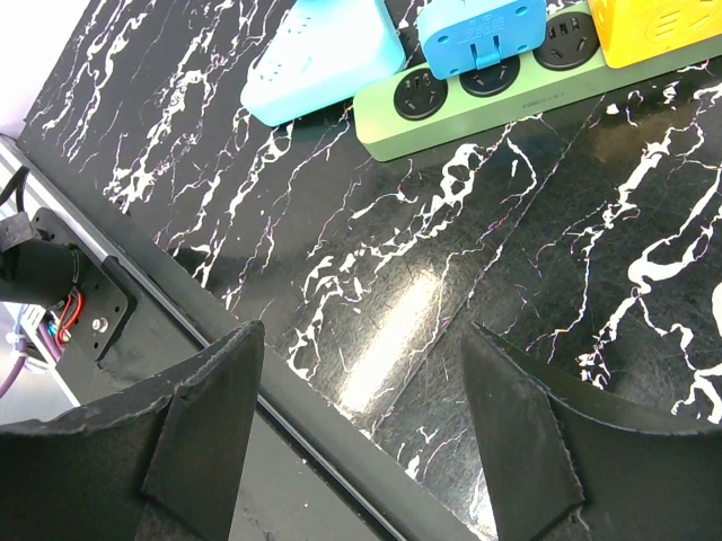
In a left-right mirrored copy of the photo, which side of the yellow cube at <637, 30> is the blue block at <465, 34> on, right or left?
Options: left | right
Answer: right
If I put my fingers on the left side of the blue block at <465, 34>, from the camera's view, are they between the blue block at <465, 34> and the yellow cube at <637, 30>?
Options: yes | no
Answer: no
